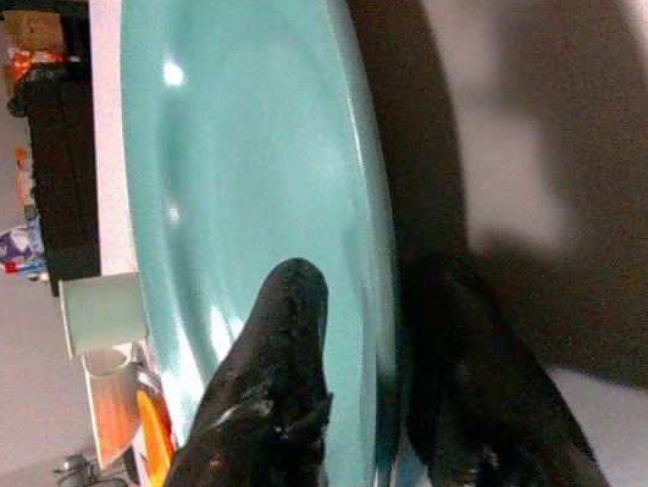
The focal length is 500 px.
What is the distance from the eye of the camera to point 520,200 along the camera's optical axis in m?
0.084

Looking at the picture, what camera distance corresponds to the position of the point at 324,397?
6.8 cm

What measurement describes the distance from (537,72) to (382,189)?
0.110ft

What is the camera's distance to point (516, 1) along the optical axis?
0.076 metres

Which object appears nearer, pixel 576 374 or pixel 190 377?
pixel 576 374

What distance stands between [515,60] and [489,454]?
59 mm

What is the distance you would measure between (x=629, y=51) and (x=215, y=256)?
172 millimetres

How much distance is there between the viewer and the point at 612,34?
0.067m

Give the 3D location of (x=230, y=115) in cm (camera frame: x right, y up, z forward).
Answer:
(-3.2, 4.4, 16.7)

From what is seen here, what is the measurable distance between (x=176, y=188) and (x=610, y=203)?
18.5cm

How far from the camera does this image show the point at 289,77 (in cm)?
12.5

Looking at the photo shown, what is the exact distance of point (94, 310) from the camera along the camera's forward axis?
49.9 cm

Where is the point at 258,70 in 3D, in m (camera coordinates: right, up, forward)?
(-0.019, 0.050, 0.140)

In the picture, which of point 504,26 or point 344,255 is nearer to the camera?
point 504,26

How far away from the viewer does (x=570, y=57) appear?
0.072 metres

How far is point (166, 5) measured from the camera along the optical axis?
16.8 cm

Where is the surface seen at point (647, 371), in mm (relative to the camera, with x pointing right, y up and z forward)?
(48, -19, 73)

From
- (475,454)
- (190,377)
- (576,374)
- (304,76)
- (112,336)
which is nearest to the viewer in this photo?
(475,454)

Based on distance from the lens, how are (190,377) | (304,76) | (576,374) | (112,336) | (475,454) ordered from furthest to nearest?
(112,336) > (190,377) > (304,76) > (576,374) > (475,454)

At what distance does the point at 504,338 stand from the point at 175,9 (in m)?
0.156

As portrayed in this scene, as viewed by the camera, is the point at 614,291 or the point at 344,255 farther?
the point at 344,255

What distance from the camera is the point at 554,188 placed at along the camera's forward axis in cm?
7.8

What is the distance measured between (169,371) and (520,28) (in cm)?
22.2
